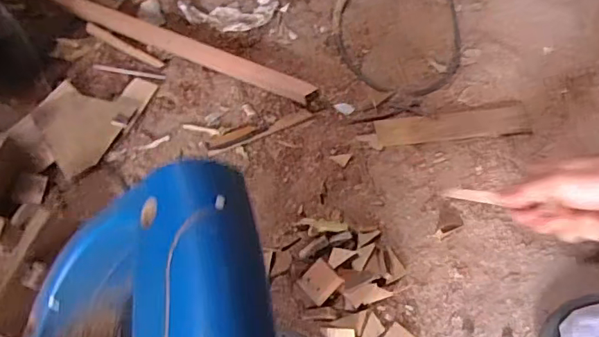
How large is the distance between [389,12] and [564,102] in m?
0.259

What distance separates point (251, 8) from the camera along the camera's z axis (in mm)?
703

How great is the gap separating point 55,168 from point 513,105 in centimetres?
55.5

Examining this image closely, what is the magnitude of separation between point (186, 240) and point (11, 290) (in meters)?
0.409

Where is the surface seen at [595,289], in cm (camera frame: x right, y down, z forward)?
(30.2, 12.3, 50.4)

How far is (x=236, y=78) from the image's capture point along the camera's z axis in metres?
0.634

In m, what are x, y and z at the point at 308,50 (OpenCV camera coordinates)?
(0.013, -0.159, 0.667)

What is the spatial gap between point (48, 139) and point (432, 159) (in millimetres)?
455

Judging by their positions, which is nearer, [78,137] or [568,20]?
[78,137]

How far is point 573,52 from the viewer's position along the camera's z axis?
66.0 centimetres

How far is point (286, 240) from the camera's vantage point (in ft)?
1.740

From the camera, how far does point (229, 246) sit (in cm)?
14.2

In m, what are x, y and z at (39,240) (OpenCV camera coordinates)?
(-0.252, 0.070, 0.480)

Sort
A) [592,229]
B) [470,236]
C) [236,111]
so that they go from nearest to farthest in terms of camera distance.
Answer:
[592,229] < [470,236] < [236,111]

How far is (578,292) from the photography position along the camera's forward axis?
49.9 centimetres

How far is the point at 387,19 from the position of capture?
69.0 cm

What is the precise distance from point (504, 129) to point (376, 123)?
0.504ft

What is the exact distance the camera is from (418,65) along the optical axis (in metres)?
0.654

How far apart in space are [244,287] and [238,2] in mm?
645

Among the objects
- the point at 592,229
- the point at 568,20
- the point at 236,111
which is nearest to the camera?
the point at 592,229

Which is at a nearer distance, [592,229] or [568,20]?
[592,229]

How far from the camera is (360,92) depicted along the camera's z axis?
63.0 centimetres

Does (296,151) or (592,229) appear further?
(296,151)
